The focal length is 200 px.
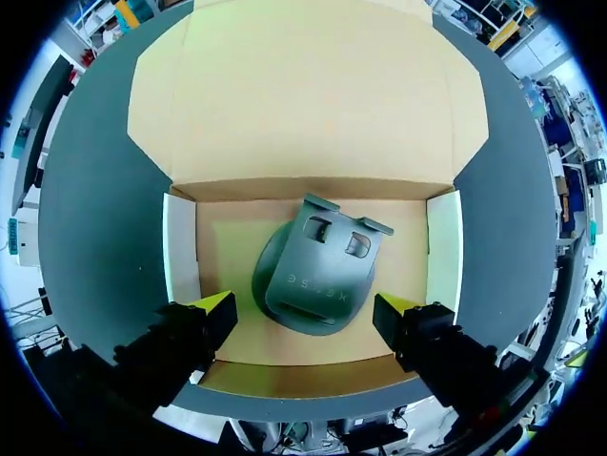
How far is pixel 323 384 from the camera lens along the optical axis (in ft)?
0.368

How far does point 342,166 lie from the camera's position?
0.332 ft

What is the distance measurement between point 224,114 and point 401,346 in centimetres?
14.0

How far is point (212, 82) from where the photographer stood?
8.1cm

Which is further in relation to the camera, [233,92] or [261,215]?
[261,215]

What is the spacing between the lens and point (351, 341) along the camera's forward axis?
138 millimetres

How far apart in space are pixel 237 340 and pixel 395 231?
150mm

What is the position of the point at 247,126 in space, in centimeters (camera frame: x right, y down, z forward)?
(-2.9, -5.3, 9.2)

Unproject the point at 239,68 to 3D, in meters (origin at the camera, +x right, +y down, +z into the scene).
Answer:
(-0.035, -0.087, 0.080)

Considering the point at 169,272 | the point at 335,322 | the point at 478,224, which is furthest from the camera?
the point at 478,224

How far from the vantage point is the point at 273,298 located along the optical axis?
119mm

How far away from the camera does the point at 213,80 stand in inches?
3.19

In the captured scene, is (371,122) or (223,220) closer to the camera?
(371,122)

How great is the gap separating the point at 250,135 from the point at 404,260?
0.137 meters

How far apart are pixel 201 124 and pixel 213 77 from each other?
29 millimetres

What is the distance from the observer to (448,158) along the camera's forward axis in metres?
0.099

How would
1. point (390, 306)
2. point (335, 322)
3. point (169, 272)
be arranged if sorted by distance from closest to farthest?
point (390, 306) < point (169, 272) < point (335, 322)

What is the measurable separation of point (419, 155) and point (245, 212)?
121mm

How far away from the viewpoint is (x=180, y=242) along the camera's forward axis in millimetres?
119

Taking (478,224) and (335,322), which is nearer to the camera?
(335,322)

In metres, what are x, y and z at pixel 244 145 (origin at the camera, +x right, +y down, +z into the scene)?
(-0.031, -0.043, 0.096)

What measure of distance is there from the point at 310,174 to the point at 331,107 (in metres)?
0.038

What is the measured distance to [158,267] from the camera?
13.8cm
